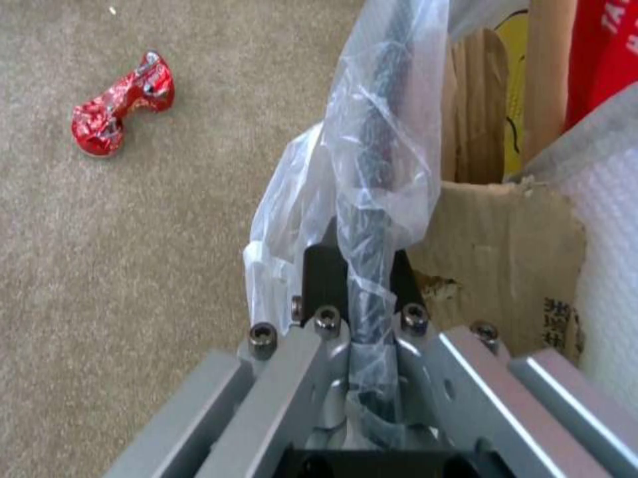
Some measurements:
Checking point <494, 249> against point <37, 157>, the farther from the camera turns out to be point <37, 157>.
Measured in 3D, the distance from point <494, 249> to point <555, 210> is 2.7 cm.
From point <68, 453> to point <189, 234> it is 19.0 cm.
From the viewpoint of this photo, point <315, 110> is 47.1 cm away.
The range from the camera to point <189, 234> is 37.7 cm.
